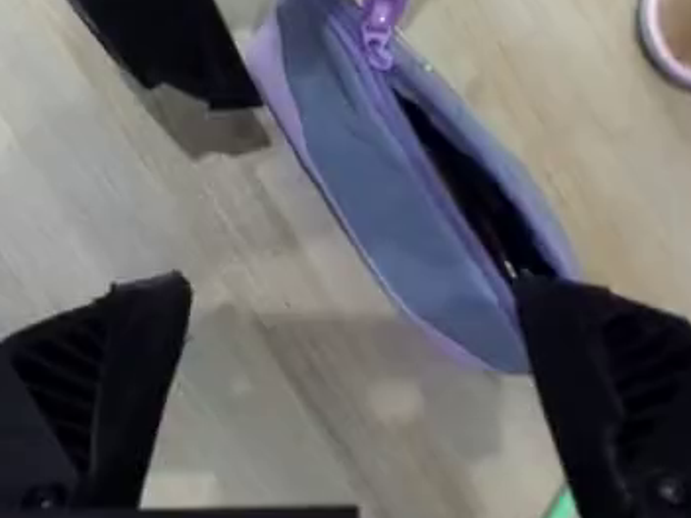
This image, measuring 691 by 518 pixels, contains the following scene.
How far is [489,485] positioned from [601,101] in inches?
8.96

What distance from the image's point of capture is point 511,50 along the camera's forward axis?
0.405m

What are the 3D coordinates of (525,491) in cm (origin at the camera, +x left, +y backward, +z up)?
(-9.9, -39.9, -12.9)

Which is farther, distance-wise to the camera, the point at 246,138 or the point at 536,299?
the point at 246,138

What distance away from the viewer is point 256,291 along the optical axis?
37.7cm

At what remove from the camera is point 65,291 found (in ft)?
1.186

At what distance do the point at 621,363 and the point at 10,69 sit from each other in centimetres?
33.3

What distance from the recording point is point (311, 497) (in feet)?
1.244

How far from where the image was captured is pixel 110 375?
5.63 inches

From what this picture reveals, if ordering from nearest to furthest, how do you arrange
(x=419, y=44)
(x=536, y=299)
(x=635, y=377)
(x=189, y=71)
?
(x=635, y=377) < (x=536, y=299) < (x=189, y=71) < (x=419, y=44)

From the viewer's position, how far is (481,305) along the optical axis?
0.965 ft

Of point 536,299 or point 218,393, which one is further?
point 218,393

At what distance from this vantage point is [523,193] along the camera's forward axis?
298mm

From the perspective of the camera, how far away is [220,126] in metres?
0.377

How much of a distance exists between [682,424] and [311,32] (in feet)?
0.805

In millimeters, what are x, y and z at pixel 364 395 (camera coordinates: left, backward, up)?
(-10, -386, -73)

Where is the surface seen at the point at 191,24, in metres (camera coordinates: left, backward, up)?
(0.057, -0.264, 0.087)

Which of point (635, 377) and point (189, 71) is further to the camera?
point (189, 71)

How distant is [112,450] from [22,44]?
0.300 meters

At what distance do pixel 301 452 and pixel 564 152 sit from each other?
8.74 inches

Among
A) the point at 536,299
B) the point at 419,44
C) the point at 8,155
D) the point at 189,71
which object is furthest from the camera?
the point at 419,44

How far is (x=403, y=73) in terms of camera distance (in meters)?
0.292

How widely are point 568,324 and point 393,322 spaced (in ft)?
0.770
